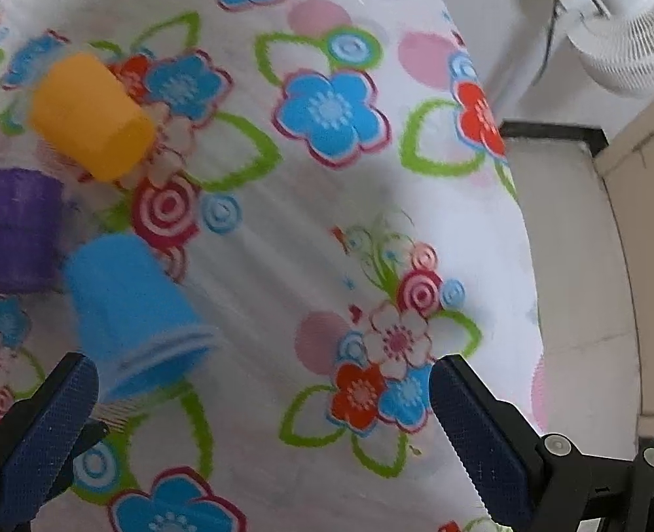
the surface at column 477, row 168 to the surface at column 103, row 461 dist - 31.5cm
the surface at column 213, row 316 distance to camera - 23.0cm
depth at the flowered tablecloth @ column 397, row 202 - 25.5cm
farther from camera (the surface at column 477, row 168 vs the blue plastic cup @ column 135, row 313) - The surface at column 477, row 168
far object the surface at column 120, row 70 vs the surface at column 103, row 461 - The surface at column 120, row 70
depth to the surface at column 272, row 131 - 26.2cm
3D dist the blue plastic cup @ column 135, row 313 to the surface at column 120, row 70 - 22.6cm
the surface at column 315, row 209 z-depth - 25.0cm
